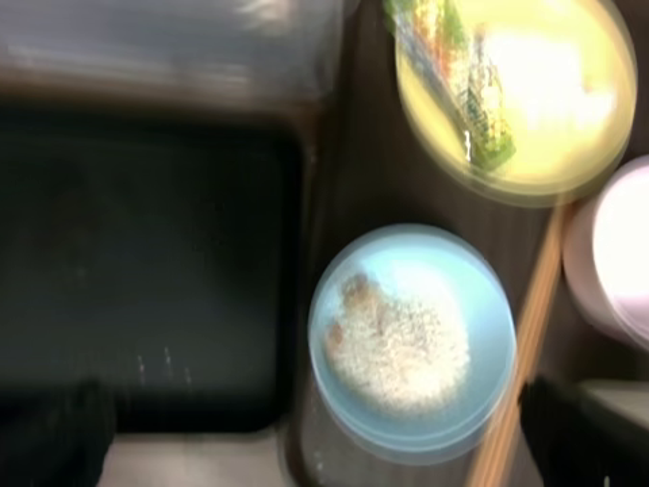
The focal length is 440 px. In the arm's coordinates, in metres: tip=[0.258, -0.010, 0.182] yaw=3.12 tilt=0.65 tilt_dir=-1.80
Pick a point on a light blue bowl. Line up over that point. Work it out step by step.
Light blue bowl: pixel (409, 256)
Going straight down, the gripper lands at: (266, 351)
Error right in the image ≈ 0.090 m
Error up in the image ≈ 0.061 m
Image right, in the arm's axes = (cos(yaw), sin(yaw)) = (cos(3.12), sin(3.12)) = (-1.000, 0.022)
Image up, in the arm's axes = (-sin(yaw), cos(yaw)) = (-0.022, -1.000)
Move = error right × image right + error up × image up = 0.090 × (-1.000, 0.022) + 0.061 × (-0.022, -1.000) = (-0.091, -0.059) m
New position = tip + move = (0.258, -0.010) + (-0.091, -0.059) = (0.167, -0.069) m
Length of the move = √((-0.091)² + (-0.059)²) = 0.108 m
Lined up before moving (within 0.02 m)? 0.108 ≥ 0.02, so no
